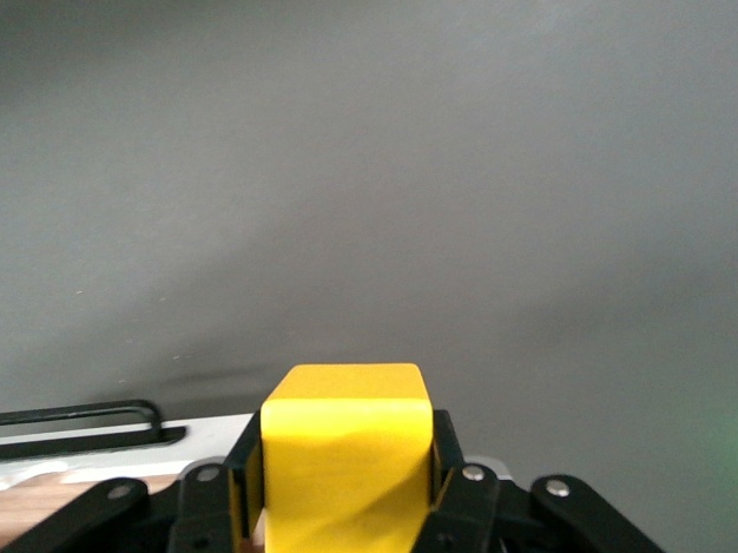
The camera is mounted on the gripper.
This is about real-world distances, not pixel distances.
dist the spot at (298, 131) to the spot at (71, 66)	0.245 m
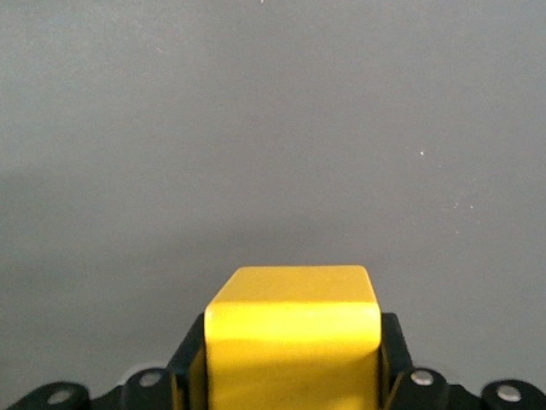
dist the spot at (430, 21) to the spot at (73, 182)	0.432 m
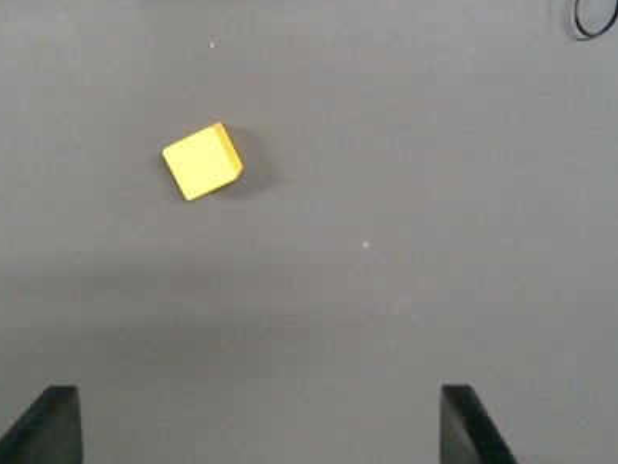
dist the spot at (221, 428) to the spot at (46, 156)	0.324 m
